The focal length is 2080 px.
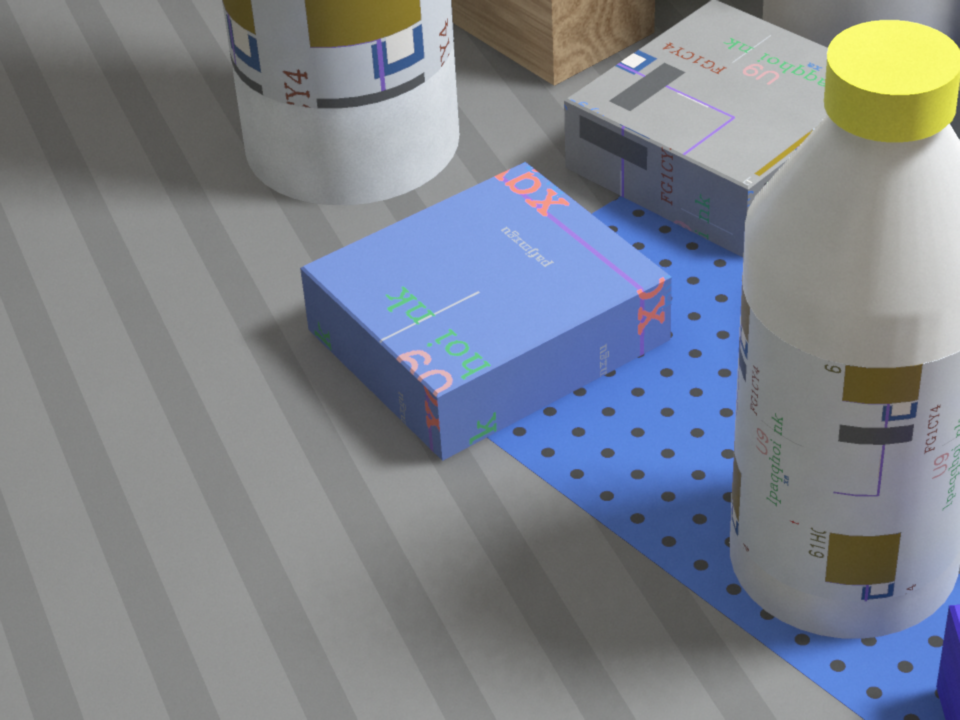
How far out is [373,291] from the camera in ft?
2.066

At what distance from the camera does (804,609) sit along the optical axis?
552 mm

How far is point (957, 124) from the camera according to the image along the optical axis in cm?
63.7

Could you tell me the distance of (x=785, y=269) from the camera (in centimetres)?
48.8

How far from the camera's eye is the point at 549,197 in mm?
660

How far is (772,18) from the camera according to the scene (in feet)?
2.473

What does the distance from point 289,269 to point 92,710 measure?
186mm

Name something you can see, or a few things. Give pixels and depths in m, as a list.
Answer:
- box (699, 119): 0.683 m

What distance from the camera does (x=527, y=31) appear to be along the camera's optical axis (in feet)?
2.457

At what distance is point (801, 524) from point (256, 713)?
15.1 cm

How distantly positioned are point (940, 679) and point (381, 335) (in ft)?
0.625

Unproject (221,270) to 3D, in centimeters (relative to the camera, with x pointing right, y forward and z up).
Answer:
(-8.5, 68.4, 3.0)

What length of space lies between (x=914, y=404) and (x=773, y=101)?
0.214m

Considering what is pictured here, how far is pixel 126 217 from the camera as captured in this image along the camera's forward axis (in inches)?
27.87

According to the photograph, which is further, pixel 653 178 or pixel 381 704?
pixel 653 178

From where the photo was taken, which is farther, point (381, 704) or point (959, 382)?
point (381, 704)

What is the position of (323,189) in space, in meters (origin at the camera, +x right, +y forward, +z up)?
(-0.053, 0.704, 0.058)

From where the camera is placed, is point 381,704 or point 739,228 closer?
point 381,704
